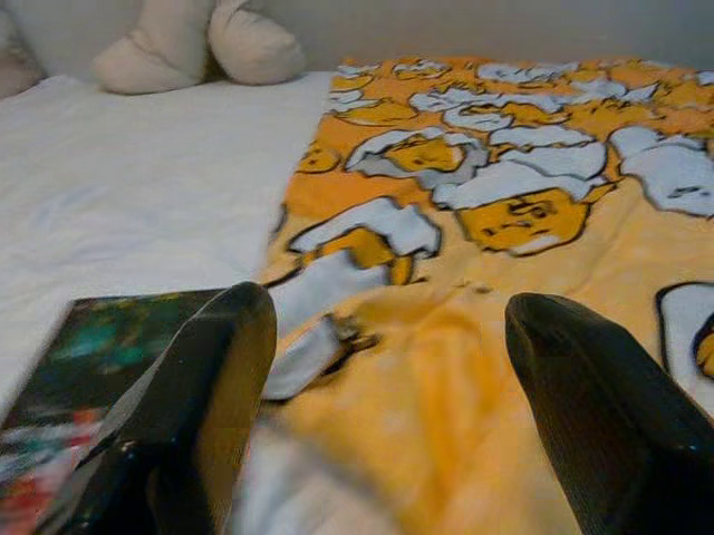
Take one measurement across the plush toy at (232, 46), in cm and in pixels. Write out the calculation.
Physical size ≈ 44.1 cm
Opposite edges: (109, 46), (299, 46)
Apparent size = 299 − 109 = 190 px
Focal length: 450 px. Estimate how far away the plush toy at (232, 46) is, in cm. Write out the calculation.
Depth = focal length × physical size ÷ apparent size = 450 × 44.1 ÷ 190 = 104.4 cm
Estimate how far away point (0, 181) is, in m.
0.600
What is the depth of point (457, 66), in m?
1.010
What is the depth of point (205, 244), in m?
0.433
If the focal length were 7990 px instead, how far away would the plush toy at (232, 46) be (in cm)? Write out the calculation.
Depth = focal length × physical size ÷ apparent size = 7990 × 44.1 ÷ 190 = 1854.5 cm
